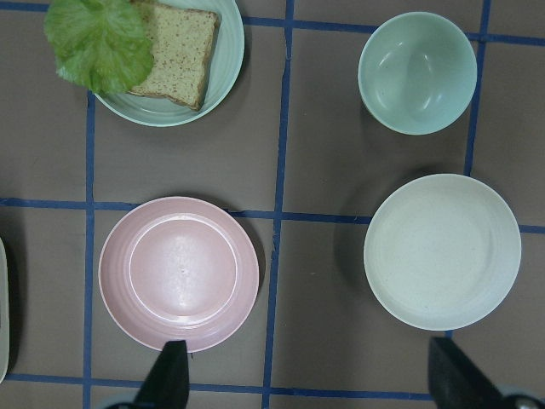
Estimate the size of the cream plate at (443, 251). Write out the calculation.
True size: about 20.2 cm
Opposite edges: (442, 174), (442, 331)
Apparent size = 331 - 174 = 157 px
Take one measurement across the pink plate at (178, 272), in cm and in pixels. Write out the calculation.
True size: about 20.4 cm
Opposite edges: (99, 267), (258, 280)
Apparent size = sqrt((258 - 99)^2 + (280 - 267)^2) = 160 px
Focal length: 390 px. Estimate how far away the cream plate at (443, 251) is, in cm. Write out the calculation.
Depth = focal length * true size / apparent size = 390 * 20.2 / 157 = 50.2 cm
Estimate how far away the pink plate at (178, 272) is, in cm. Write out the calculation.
Depth = focal length * true size / apparent size = 390 * 20.4 / 160 = 49.7 cm
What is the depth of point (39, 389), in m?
0.534
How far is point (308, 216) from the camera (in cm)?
51.7
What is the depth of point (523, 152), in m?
0.512
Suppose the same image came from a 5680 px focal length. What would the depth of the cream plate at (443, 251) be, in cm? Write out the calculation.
Depth = focal length * true size / apparent size = 5680 * 20.2 / 157 = 730.8 cm
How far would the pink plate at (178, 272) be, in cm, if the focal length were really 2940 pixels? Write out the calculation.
Depth = focal length * true size / apparent size = 2940 * 20.4 / 160 = 374.8 cm
